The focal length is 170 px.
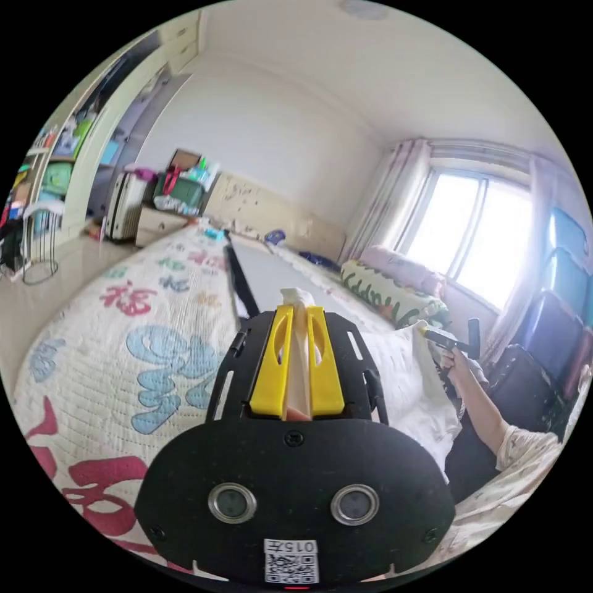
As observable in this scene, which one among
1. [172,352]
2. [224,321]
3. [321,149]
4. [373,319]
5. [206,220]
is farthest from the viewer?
[321,149]

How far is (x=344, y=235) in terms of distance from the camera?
3424mm

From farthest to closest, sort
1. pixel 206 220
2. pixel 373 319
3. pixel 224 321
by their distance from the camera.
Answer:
pixel 206 220 > pixel 373 319 > pixel 224 321

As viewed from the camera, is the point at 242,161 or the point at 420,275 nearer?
the point at 420,275

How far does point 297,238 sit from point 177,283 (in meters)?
2.817

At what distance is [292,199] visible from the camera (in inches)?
108.43

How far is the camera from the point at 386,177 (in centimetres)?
255.7

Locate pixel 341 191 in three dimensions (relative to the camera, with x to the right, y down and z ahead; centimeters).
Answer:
(83.3, -218.6, 295.9)

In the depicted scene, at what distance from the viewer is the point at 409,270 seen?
5.176ft

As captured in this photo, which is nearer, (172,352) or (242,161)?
(172,352)

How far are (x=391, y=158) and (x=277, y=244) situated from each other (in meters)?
2.961

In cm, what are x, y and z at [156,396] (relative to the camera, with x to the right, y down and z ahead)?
(-22.4, 14.8, 19.1)

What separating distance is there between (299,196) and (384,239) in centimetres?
166.1

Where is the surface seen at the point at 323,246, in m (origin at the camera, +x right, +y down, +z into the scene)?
(0.471, -1.111, 3.336)

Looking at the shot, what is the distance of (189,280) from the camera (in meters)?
0.539

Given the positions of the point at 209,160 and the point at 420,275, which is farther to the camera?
the point at 209,160

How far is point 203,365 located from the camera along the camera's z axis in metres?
0.293

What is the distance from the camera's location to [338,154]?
2.556 m

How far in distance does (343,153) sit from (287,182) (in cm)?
133.0

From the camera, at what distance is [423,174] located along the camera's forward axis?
215.3cm

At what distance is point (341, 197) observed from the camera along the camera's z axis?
3.025 m

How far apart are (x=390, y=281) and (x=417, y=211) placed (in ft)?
6.658

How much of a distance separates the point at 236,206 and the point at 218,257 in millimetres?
1994
